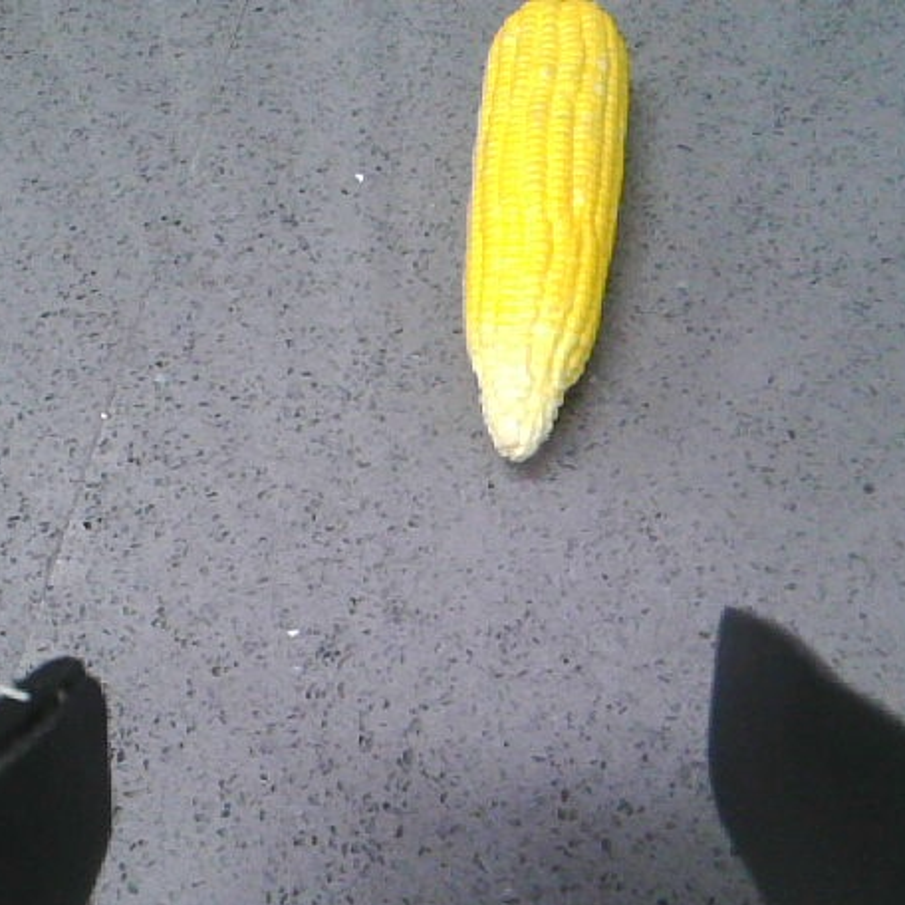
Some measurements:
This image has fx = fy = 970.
Input: How far is the corn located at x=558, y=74 from my fingertips? Use a full sentence.
Output: The gap between the jaw tips and the corn is about 26.9 centimetres.
